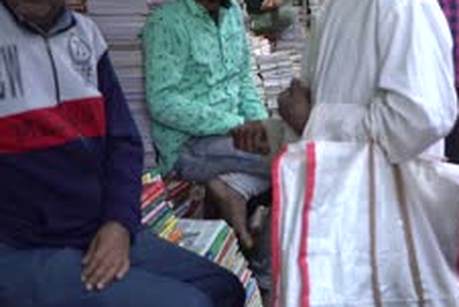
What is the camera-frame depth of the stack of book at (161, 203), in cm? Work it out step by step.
Opposite edges: (148, 173), (175, 243)
True size parallel to the image plane ≈ 29.5 cm
Size in pixels = √((175 − 148)² + (243 − 173)²) = 75 px
Focal length ≈ 940 px
Depth = focal length × true size / size in pixels = 940 × 29.5 / 75 = 369.7 cm
